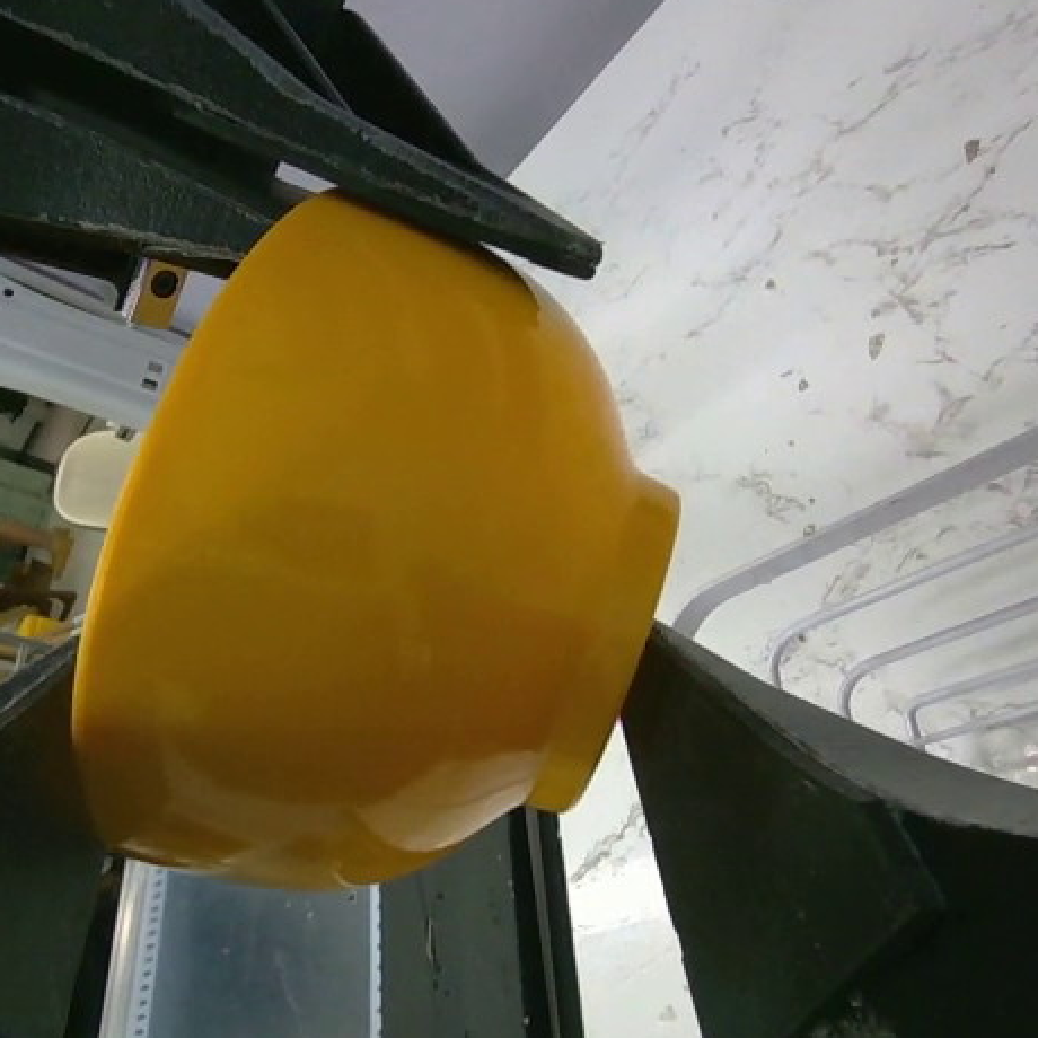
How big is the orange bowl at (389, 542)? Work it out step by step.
True span ≈ 8.7 cm
Opposite edges: (260, 880), (503, 265)
Apparent span = √((503 - 260)² + (880 - 265)²) = 661 px
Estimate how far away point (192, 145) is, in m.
0.118
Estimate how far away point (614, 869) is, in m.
0.389
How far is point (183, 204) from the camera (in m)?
0.118
